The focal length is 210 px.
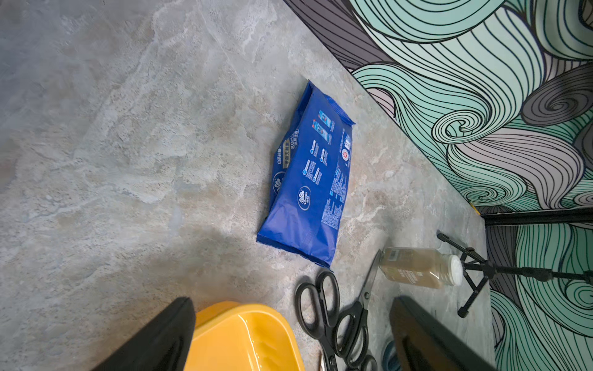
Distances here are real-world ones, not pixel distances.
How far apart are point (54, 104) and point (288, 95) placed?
9.47 inches

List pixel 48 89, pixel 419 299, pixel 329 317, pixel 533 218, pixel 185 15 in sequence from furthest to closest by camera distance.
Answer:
pixel 533 218
pixel 419 299
pixel 329 317
pixel 185 15
pixel 48 89

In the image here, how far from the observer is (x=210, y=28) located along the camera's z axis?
0.253m

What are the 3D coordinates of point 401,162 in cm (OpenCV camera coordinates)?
(24.5, -5.7, 46.7)

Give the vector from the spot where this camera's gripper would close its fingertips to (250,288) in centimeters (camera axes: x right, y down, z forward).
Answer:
(-4.6, 5.2, 13.4)

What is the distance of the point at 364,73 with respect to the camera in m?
0.435

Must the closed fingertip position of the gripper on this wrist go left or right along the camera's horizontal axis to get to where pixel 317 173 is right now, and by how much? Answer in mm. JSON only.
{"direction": "right", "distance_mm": 31}

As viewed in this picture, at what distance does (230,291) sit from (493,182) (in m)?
0.791

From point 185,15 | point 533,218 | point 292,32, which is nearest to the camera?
point 185,15

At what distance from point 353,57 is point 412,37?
0.103 m

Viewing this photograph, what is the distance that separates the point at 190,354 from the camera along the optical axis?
0.610ft

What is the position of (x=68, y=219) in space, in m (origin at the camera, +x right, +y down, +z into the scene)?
(-0.172, 0.022, 0.159)

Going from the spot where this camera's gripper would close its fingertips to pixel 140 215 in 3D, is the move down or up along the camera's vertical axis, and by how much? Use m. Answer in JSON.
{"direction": "up", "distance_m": 0.029}

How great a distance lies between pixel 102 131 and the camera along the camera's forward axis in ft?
0.587

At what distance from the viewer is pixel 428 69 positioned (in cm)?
40.4

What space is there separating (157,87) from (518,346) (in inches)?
40.96

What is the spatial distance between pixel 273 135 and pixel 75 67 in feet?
0.627

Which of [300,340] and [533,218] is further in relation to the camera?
[533,218]

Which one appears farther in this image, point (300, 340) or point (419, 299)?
point (419, 299)

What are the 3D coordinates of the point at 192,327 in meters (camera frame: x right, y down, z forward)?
(-0.045, 0.059, 0.095)

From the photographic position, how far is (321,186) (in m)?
0.270

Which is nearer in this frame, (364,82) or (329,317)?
(329,317)

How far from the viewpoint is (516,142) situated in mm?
491

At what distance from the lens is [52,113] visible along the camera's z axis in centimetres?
16.4

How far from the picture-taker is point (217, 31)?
0.258m

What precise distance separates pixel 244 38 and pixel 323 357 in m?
0.407

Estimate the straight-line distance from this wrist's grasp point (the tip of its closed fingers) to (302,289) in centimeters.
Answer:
17.6
